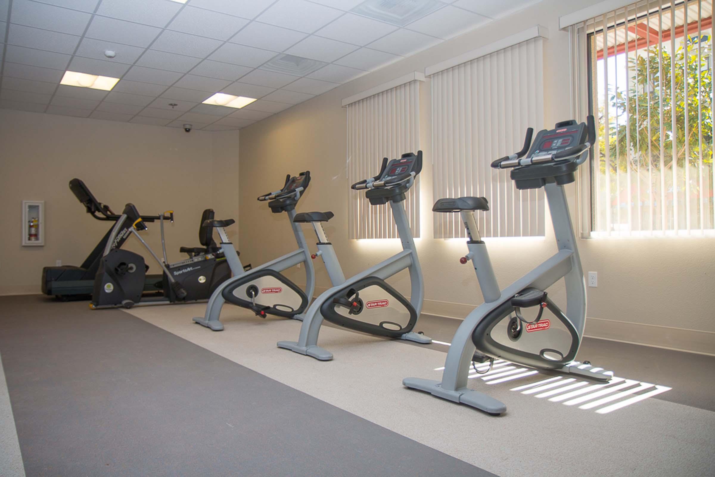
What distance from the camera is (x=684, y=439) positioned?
196 centimetres

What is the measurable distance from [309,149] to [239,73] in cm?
160

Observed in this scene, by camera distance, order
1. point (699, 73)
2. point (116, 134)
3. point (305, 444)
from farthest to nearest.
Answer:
1. point (116, 134)
2. point (699, 73)
3. point (305, 444)

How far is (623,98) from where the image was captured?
12.4ft

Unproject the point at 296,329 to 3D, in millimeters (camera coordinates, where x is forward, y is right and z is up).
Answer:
(4590, -552, -821)

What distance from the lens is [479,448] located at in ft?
6.25

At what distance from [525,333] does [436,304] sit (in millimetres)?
2703

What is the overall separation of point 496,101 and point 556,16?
0.83 meters

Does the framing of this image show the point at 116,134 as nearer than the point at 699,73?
No

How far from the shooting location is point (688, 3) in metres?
3.45

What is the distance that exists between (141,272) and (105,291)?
17.6 inches

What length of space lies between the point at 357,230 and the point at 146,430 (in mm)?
4431

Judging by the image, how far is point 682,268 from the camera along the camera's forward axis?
3486 mm

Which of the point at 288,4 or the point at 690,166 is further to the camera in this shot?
the point at 288,4

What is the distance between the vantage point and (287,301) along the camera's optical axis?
16.0 ft

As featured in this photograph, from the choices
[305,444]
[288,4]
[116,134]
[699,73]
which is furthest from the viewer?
[116,134]

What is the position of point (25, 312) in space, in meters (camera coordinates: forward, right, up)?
(5.62, -3.67, -0.82)

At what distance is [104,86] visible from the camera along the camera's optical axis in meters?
6.63

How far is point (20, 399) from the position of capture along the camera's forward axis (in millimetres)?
2500

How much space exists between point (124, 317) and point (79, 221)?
11.8ft

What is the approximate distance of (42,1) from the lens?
13.8 feet

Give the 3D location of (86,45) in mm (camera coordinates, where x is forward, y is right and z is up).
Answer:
(5176, -2758, 1958)

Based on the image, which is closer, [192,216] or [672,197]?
[672,197]
